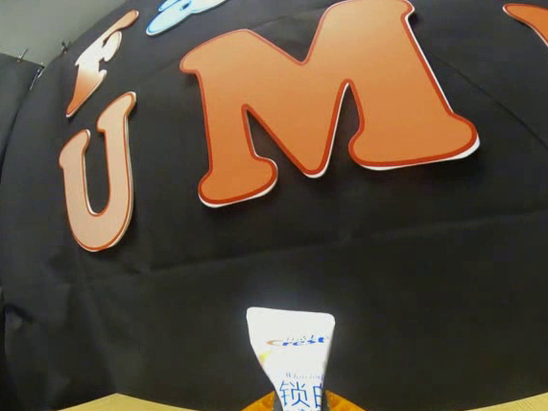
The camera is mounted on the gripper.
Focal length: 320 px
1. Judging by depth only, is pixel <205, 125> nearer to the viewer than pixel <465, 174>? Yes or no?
no
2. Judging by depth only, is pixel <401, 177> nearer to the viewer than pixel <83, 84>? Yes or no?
yes
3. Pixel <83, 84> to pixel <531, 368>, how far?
Around 1105 millimetres, point to point.
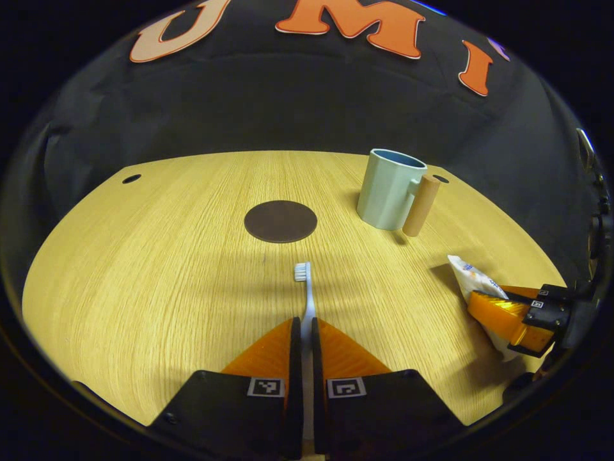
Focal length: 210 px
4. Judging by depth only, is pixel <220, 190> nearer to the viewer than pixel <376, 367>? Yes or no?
no
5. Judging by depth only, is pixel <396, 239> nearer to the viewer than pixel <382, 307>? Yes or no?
no
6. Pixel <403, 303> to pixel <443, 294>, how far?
Around 55 millimetres, point to point.
